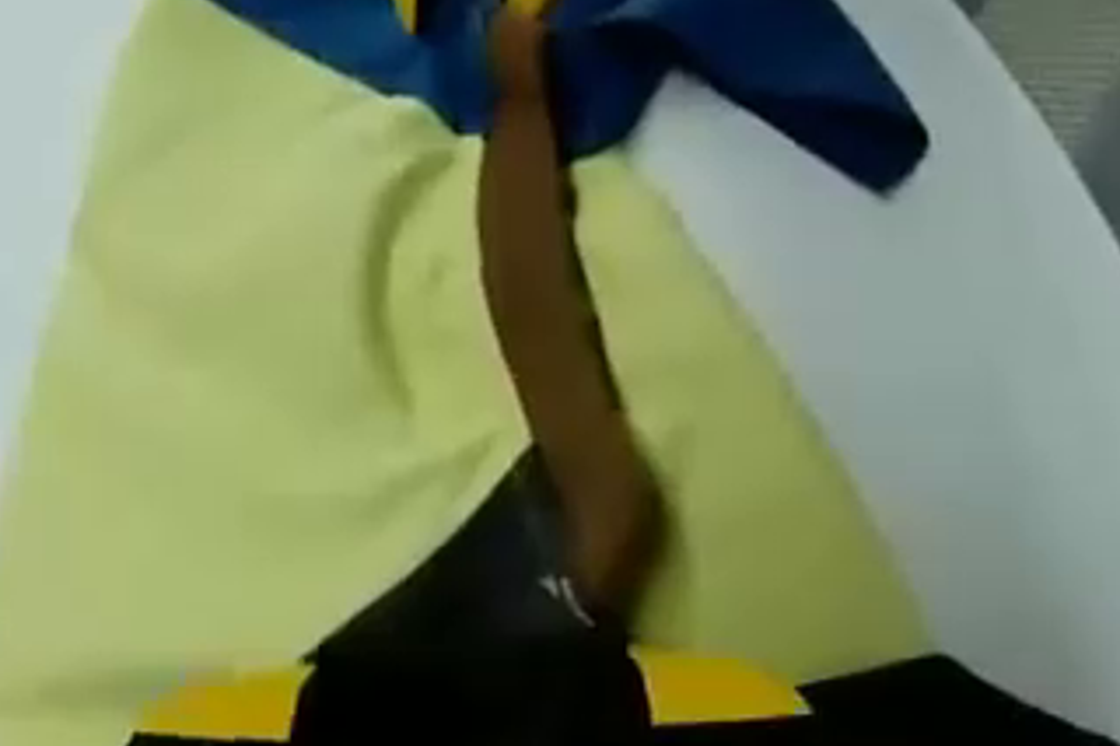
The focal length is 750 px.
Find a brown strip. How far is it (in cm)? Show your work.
Location: (533, 271)
Opposite edges: (498, 334), (593, 311)
Span in pixels = √((593 − 498)² + (334 − 311)²) = 98 px
True span ≈ 2.1 cm
Depth = focal length × true span ÷ span in pixels = 750 × 2.1 ÷ 98 = 16.1 cm
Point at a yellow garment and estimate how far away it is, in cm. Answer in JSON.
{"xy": [267, 411], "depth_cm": 17.1}
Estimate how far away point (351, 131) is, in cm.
20.2
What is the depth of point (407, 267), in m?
0.181
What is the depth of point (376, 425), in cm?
16.2
